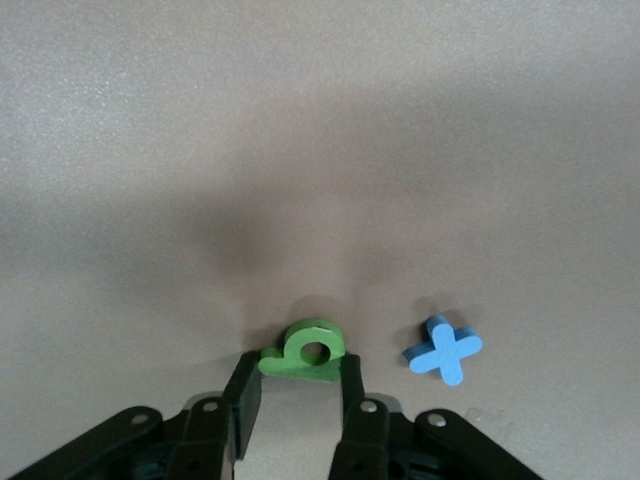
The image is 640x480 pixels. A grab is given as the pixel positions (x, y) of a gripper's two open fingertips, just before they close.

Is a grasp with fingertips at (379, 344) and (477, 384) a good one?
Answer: Yes

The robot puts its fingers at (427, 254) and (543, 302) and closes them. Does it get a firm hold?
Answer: No

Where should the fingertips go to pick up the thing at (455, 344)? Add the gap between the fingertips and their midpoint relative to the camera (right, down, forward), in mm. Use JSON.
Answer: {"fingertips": [[394, 324], [488, 366]], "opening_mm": 47, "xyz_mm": [49, 42, 158]}

